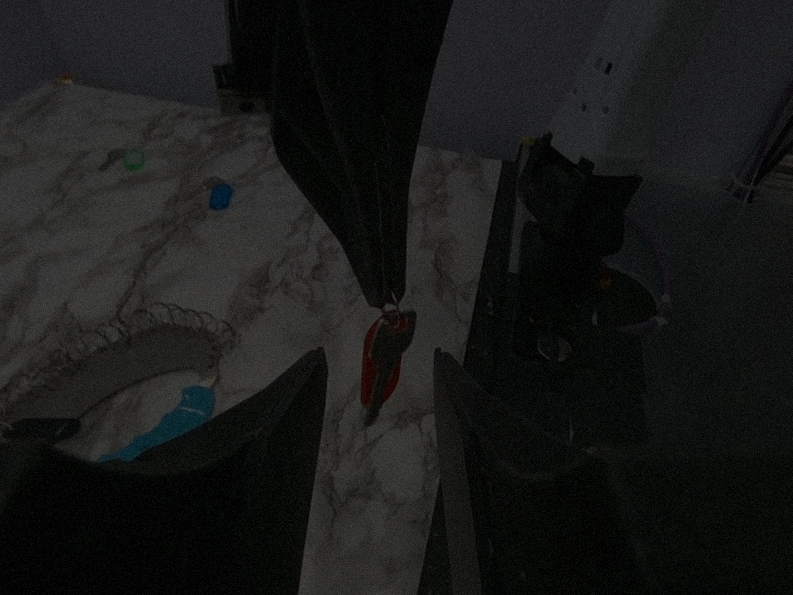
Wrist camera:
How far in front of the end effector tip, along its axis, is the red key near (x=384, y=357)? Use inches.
1.0 inches forward.
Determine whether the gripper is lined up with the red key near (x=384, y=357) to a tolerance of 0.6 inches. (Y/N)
N
